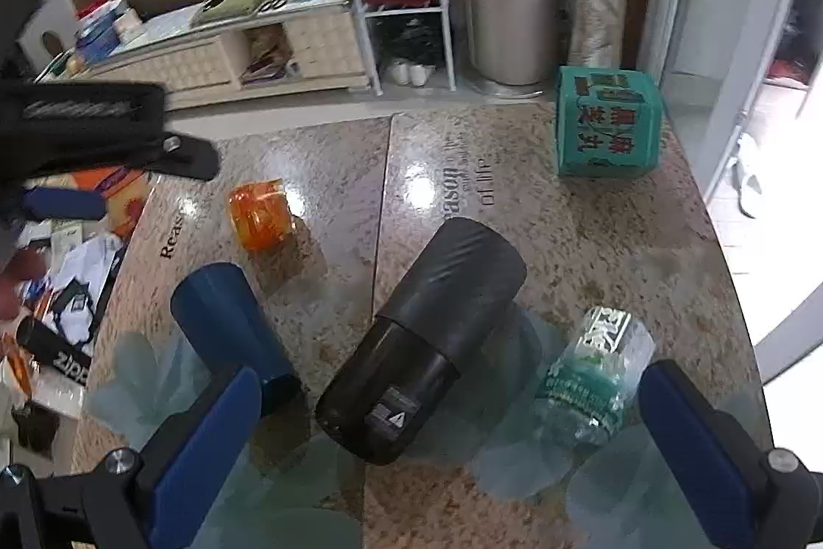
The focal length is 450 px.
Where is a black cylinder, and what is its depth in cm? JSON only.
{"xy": [466, 278], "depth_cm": 30.9}
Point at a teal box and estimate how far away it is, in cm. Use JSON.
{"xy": [609, 111], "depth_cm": 36.9}
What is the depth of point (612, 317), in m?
0.297
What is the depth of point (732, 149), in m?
0.946
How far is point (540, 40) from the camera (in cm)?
156.6
